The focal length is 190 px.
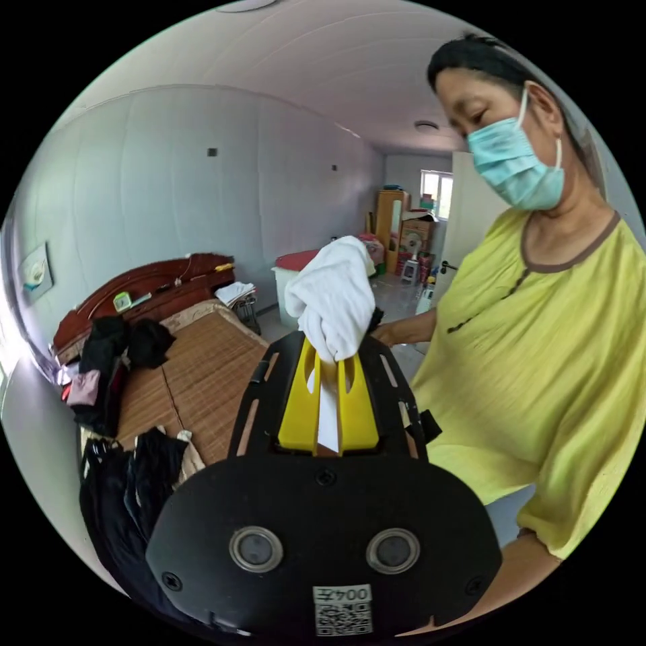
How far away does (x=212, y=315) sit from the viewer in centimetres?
187.6

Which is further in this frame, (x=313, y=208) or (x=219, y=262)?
(x=313, y=208)

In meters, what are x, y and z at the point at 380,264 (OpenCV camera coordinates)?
(1.361, -1.619, 4.479)

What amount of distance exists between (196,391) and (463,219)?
2626mm

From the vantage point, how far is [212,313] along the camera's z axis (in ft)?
6.301

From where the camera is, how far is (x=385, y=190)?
401.1 cm

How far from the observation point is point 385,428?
6.4 cm

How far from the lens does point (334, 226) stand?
139.47 inches

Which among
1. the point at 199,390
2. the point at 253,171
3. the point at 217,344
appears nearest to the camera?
the point at 199,390

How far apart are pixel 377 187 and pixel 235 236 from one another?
392.6cm

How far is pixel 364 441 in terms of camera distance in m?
0.061

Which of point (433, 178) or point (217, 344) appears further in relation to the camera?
point (433, 178)

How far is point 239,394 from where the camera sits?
1066 mm

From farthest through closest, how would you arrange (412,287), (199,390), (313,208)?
(412,287), (313,208), (199,390)

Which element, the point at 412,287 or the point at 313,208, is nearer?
the point at 313,208

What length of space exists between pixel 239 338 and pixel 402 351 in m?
1.937

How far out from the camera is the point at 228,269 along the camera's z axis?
7.124 feet

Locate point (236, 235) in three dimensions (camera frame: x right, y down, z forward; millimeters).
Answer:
(-1219, -1277, 2220)

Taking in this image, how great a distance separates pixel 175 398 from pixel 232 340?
0.682 m

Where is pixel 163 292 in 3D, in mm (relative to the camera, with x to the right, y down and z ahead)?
(-1818, -411, 1621)

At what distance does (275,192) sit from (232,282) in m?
1.503

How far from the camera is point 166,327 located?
5.197 ft

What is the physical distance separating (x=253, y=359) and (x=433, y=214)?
472.9cm
